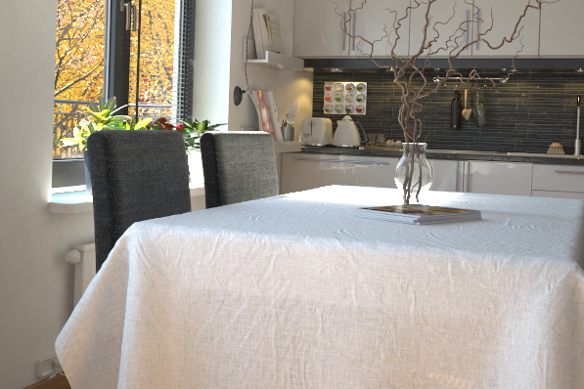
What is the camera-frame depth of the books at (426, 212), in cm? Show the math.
Opposite edges: (357, 214), (481, 214)
Real size parallel to the image plane ≈ 31.7 cm
Size in the image = 481 - 357 = 124 px
Focal length ≈ 870 px
Distance from the camera = focal length × real size / size in the image = 870 × 31.7 / 124 = 222.4 cm
